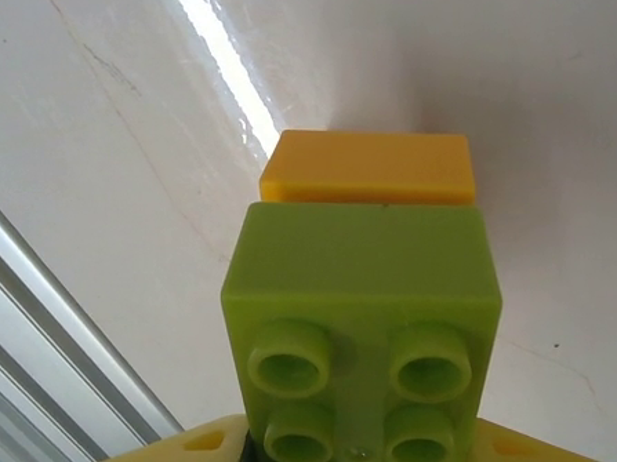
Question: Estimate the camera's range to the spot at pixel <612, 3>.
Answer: Close to 11.2 cm.

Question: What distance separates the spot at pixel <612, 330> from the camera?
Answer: Roughly 15.3 cm from the viewpoint.

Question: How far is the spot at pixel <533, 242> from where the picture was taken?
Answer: 14.4 cm from the camera.

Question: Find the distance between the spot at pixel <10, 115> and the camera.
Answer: About 15.4 cm from the camera.

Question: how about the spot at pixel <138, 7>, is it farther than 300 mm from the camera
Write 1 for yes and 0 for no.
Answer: 0

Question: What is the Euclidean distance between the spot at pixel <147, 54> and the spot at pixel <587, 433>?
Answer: About 18.0 cm.

